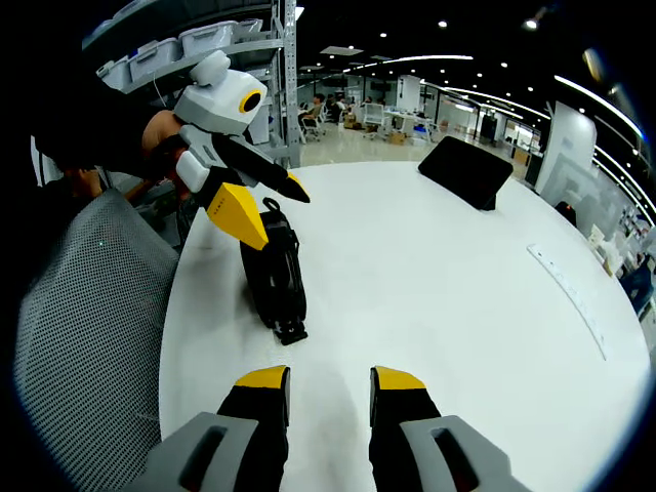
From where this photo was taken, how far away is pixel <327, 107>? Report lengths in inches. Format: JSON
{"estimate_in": 165.2}
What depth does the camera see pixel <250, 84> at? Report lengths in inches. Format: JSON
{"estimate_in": 5.1}
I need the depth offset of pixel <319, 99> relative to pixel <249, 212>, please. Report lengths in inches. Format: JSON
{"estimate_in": 154.7}
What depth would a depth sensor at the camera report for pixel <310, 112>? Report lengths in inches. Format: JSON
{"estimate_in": 150.3}
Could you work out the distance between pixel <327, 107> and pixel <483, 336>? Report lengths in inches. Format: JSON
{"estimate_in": 214.5}
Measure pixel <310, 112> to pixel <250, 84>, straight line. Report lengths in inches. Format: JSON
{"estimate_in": 187.0}
